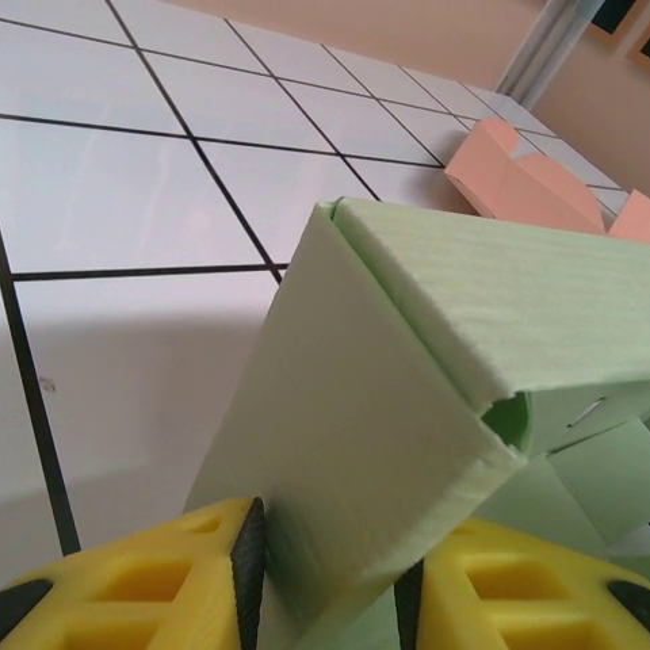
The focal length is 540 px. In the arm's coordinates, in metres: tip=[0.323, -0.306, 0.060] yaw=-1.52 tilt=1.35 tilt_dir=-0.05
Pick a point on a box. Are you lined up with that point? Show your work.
Box: at (461, 310)
Spot straight below the gripper: (329, 523)
Error right in the image ≈ -0.006 m (measured parallel to the ground, though from here the point appears right of the landing spot)
Error up in the image ≈ -0.001 m
Image right, in the arm's axes = (cos(yaw), sin(yaw)) = (cos(-1.52), sin(-1.52)) = (0.051, -0.999)
Image up, in the arm's axes = (-sin(yaw), cos(yaw)) = (0.999, 0.051)
Move = error right × image right + error up × image up = -0.006 × (0.051, -0.999) + (-0.001) × (0.999, 0.051) = (-0.001, 0.006) m
Target = tip + move = (0.323, -0.306) + (-0.001, 0.006) = (0.322, -0.300) m
Distance to move = √((-0.001)² + 0.006²) = 0.006 m
Lined up (within 0.02 m)? 0.006 < 0.02, so yes
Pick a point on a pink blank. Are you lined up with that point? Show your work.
Pink blank: at (527, 183)
Spot straight below the gripper: (329, 523)
Error right in the image ≈ 0.187 m
Error up in the image ≈ 0.344 m
Image right, in the arm's axes = (cos(yaw), sin(yaw)) = (cos(-1.52), sin(-1.52)) = (0.051, -0.999)
Image up, in the arm's axes = (-sin(yaw), cos(yaw)) = (0.999, 0.051)
Move = error right × image right + error up × image up = 0.187 × (0.051, -0.999) + 0.344 × (0.999, 0.051) = (0.353, -0.169) m
Target = tip + move = (0.323, -0.306) + (0.353, -0.169) = (0.676, -0.475) m
Distance to move = √(0.353² + (-0.169)²) = 0.391 m
Lined up (within 0.02 m)? 0.391 ≥ 0.02, so no
